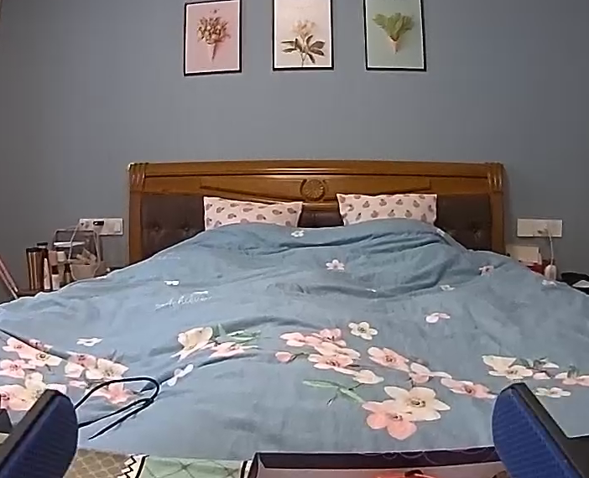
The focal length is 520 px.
camera-to-point (108, 108) distance (centimetres):
251
point (588, 178) camera distance (centimetres):
233
point (386, 53) depth value (centimetres):
238
distance from point (386, 53) to point (54, 2) (centimetres):
186
point (509, 402) vs point (351, 241) farther:
point (351, 241)
point-to-point distance point (351, 241)–point (588, 178) (centimetres):
135
point (182, 215) depth from viewpoint (centimetres):
240
viewer distance to point (54, 2) (centimetres):
249
